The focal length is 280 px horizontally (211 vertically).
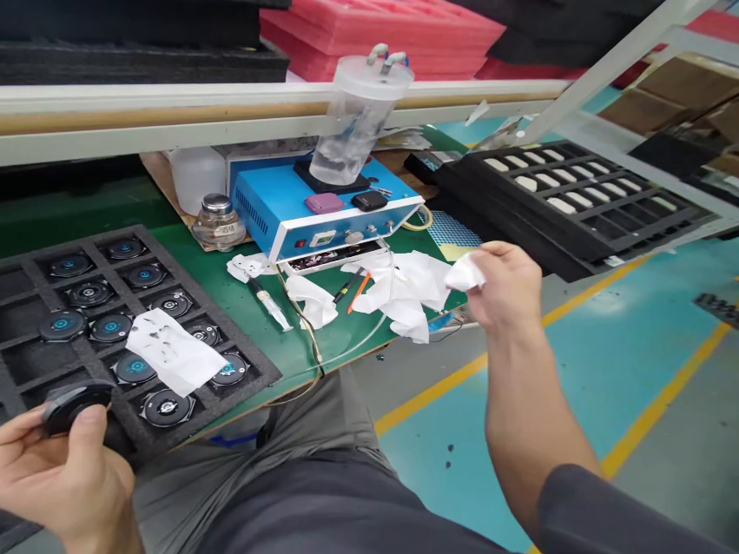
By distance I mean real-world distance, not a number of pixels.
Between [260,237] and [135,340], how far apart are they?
0.25 metres

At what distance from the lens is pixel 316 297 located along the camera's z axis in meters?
0.42

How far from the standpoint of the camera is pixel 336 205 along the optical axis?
0.38m

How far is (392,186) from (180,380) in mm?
461

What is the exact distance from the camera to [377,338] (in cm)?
43.1

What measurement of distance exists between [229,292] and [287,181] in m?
0.23

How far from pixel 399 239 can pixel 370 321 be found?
0.857 ft

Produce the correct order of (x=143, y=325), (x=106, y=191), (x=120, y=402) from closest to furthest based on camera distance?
(x=120, y=402) → (x=143, y=325) → (x=106, y=191)

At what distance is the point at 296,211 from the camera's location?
358 millimetres

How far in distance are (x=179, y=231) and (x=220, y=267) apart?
11.8cm

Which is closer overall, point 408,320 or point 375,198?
point 375,198

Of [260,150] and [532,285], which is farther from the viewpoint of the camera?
[260,150]

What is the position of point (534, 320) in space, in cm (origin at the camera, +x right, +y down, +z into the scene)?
(16.6, 6.2, 36.1)

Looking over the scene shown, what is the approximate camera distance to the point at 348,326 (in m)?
0.44

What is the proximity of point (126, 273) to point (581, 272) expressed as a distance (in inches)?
27.32

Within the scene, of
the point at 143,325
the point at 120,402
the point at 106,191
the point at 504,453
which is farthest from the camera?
the point at 106,191

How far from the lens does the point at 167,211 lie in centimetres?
41.8

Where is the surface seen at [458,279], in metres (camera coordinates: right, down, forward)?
(0.100, 0.005, 0.383)

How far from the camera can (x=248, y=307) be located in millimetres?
376

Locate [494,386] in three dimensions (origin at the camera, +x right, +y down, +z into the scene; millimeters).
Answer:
(140, 172, 381)

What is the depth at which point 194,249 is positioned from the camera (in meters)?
0.40

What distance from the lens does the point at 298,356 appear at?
378 mm

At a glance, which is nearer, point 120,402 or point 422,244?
point 120,402
